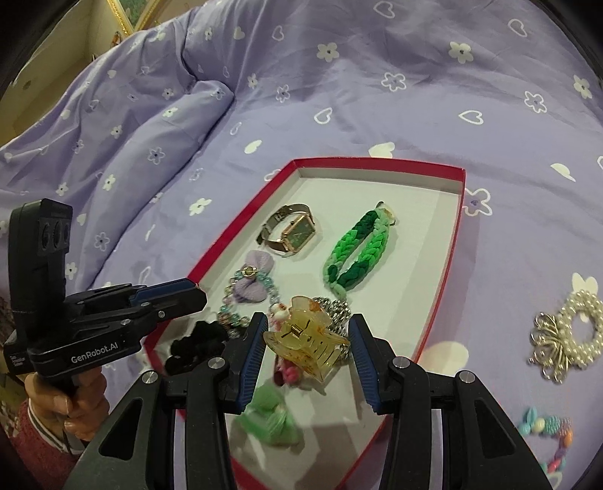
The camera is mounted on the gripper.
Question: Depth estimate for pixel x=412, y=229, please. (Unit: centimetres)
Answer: Approximately 18.3 cm.

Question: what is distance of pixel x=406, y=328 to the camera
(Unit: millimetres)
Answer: The depth is 136 mm.

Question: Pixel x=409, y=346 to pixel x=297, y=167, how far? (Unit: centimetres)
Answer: Straight line: 25.1 cm.

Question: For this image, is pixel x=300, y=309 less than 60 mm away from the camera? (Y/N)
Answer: N

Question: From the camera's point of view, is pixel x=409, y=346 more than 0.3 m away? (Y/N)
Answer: N

